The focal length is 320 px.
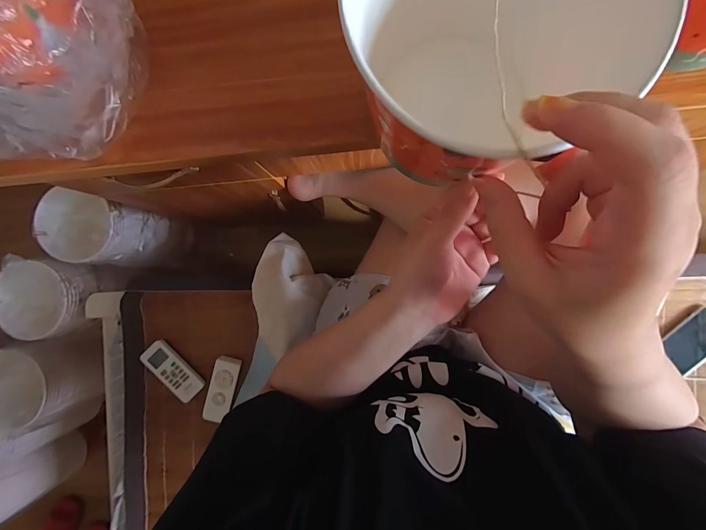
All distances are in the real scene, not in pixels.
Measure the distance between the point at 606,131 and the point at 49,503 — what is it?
1.525 m

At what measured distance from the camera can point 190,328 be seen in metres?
0.618

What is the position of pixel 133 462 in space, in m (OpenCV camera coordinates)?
(-0.439, 0.395, 0.641)

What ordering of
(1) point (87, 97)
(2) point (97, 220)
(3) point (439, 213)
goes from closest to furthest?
(3) point (439, 213), (1) point (87, 97), (2) point (97, 220)

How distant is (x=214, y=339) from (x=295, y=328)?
0.614ft

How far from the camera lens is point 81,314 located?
0.678 m

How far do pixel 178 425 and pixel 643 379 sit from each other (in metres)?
0.714

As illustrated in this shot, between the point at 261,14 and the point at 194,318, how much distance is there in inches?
19.99

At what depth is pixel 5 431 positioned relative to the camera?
24.95 inches

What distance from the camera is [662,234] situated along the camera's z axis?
117mm

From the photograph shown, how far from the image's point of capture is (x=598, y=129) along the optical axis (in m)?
0.111

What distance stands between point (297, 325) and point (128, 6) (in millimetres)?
434

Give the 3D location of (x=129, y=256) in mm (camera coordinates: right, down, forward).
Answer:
(-484, -17, 694)

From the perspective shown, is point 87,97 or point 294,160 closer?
point 87,97

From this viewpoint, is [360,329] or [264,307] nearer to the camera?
[360,329]

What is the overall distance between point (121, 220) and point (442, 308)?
2.268 ft

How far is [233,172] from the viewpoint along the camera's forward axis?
1.493 feet

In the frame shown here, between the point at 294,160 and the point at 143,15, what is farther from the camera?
the point at 294,160

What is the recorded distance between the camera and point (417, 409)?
0.330 meters

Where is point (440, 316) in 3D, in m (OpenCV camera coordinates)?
(0.078, 0.046, 0.287)

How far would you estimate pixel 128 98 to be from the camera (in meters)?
0.298

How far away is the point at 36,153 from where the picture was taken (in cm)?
30.5

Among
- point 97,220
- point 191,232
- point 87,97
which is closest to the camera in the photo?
point 87,97
